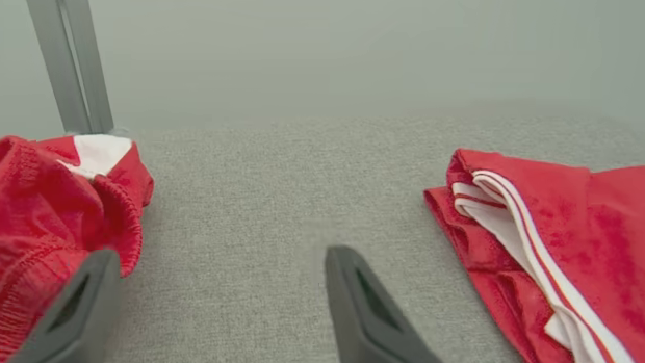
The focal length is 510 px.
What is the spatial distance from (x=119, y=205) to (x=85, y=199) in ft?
0.07

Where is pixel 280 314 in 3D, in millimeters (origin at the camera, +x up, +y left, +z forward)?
(-64, 20, 245)

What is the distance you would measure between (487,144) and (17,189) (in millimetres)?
334

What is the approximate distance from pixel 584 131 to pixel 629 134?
0.03m

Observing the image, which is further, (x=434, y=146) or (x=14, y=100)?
(x=14, y=100)

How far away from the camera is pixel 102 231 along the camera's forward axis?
0.718 ft

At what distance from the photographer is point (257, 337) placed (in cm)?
23.2

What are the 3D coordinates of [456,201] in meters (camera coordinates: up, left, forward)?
(-0.012, -0.070, 0.303)

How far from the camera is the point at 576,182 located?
302 mm

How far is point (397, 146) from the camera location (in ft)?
1.33

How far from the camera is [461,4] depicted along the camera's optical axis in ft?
2.42

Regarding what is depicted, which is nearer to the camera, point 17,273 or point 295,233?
point 17,273

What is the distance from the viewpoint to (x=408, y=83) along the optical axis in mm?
781

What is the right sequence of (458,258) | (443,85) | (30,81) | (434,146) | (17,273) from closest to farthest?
(17,273)
(458,258)
(434,146)
(30,81)
(443,85)

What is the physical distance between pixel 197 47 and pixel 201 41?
0.033ft

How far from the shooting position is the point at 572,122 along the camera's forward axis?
1.541ft

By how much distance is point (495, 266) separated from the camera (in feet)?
0.90

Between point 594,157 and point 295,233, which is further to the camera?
point 594,157

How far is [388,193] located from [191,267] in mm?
137

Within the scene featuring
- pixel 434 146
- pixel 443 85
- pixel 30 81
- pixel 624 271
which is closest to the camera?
pixel 624 271

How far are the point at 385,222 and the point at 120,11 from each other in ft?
1.66

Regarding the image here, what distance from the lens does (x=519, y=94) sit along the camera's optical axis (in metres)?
0.82

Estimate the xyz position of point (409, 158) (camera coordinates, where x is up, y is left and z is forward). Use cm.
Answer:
(1.5, -5.9, 39.0)
